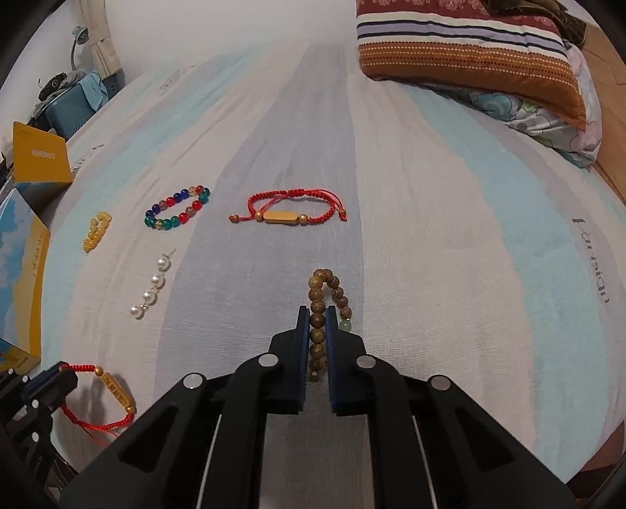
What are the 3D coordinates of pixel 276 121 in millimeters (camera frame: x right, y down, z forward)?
(-68, -208, 330)

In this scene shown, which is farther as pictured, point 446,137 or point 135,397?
point 446,137

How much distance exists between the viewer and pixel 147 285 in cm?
16.5

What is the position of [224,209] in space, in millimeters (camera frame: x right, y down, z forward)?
(-89, -43, 211)

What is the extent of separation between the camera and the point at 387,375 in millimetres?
70

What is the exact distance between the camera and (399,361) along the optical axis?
5.40 inches

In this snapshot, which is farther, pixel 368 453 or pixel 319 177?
pixel 319 177

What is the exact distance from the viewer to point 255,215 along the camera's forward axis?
197mm

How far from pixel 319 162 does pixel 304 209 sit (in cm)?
7.8

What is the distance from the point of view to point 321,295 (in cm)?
12.9

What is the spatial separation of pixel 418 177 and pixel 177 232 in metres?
0.254

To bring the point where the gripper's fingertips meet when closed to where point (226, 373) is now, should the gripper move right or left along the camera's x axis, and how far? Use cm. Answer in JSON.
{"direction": "left", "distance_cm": 6.1}

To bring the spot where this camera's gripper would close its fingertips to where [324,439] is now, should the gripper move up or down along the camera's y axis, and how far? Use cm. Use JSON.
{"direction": "down", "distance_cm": 7.1}

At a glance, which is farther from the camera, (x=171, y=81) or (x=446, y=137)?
(x=171, y=81)

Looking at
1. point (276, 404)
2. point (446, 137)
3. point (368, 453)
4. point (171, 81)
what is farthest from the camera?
point (171, 81)

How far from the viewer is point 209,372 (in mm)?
132

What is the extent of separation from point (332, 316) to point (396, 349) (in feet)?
0.204

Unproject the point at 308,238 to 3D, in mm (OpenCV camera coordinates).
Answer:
(-9, -13, 190)

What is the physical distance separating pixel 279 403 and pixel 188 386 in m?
0.030

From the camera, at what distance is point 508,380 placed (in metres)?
0.118

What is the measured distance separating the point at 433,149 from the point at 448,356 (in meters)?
0.268

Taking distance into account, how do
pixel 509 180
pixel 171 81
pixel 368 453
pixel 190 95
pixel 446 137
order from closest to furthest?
pixel 368 453 < pixel 509 180 < pixel 446 137 < pixel 190 95 < pixel 171 81

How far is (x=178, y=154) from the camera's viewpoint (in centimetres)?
28.7

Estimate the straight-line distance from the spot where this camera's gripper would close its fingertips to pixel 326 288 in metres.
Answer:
0.035

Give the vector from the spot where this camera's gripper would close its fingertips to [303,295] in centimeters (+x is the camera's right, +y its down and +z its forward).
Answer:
(-1.2, -1.0, 3.4)

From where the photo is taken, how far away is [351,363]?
79 mm

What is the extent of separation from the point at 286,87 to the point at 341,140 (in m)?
0.307
